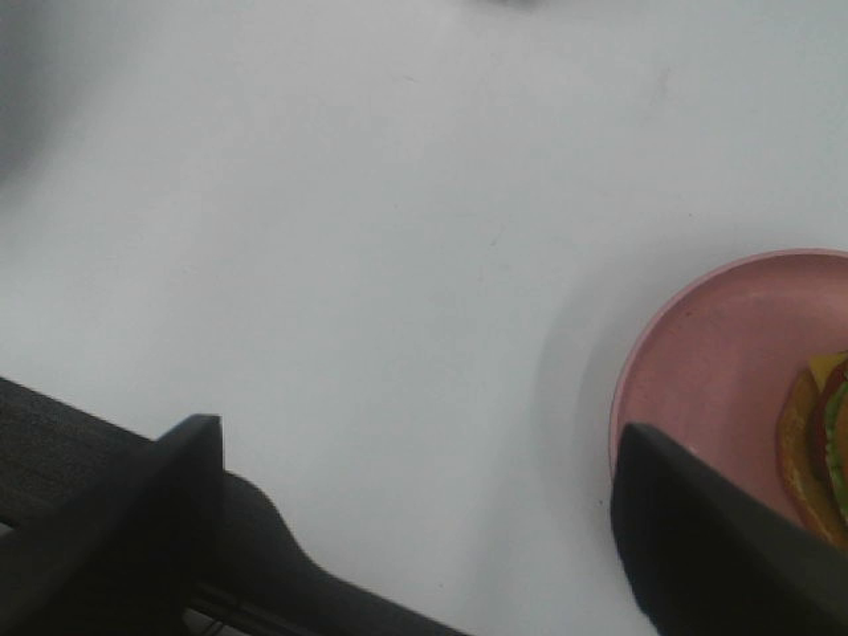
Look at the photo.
Q: how far are the fingertips from the pink plate at x=710, y=367? Use cm. Format: JSON -> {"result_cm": 25.4}
